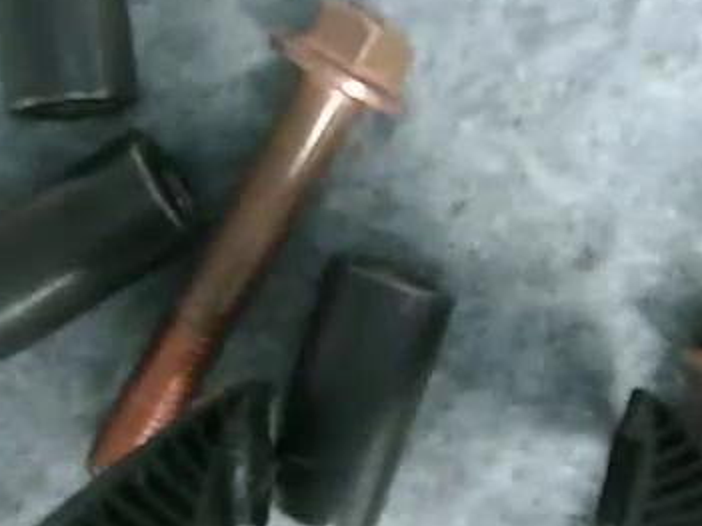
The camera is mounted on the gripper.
Query: Tell me if the long copper bolt @ [259, 223] is nearer to the camera than 9 cm.
Result: Nope
Query: Can you tell how far point [255, 79] is from the camera? Reply in plain English.
Result: I'd say 12.7 cm.
Query: So which is further, point [87, 473] or point [349, 79]? Reply in plain English.
Result: Point [87, 473] sits farther back.
Query: Range to point [67, 91]? Reply in plain English.
Result: I'd estimate 11.4 cm.
